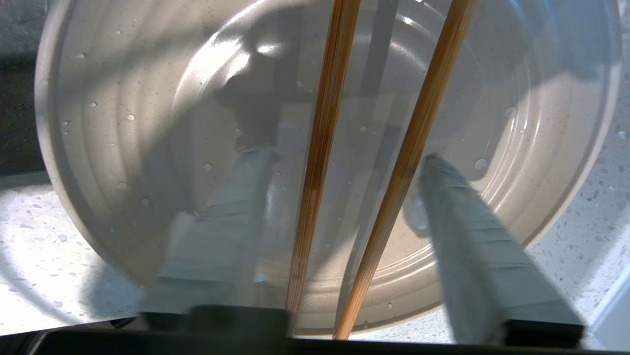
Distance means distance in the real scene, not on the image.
the point at column 109, row 274 to the point at column 393, row 278 straight line:
6.1 inches.
estimated 3D distance, the point at column 396, row 255 to the point at column 84, row 308:
7.0 inches.
the point at column 465, row 118 depth (from camera):
5.5 inches.
sensor-to-point at column 324, row 294 distance:
7.0 inches.
the point at column 412, row 282 depth:
7.0 inches.
the point at column 396, row 255 camera distance:
6.9 inches.
